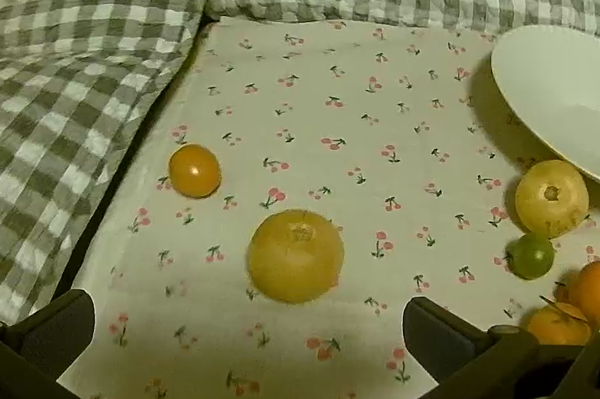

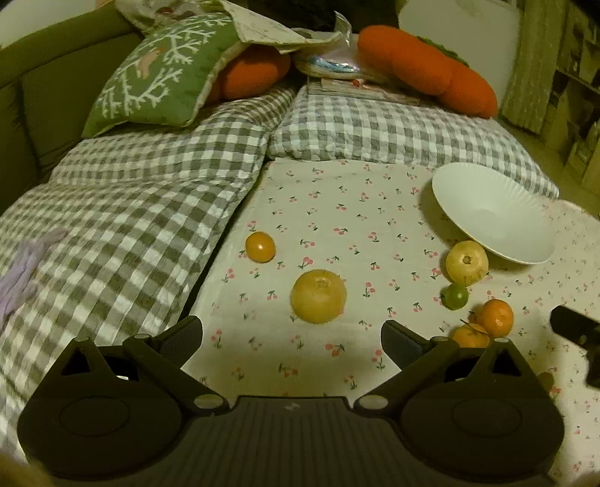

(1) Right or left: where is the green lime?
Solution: right
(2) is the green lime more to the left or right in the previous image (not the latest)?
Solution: right
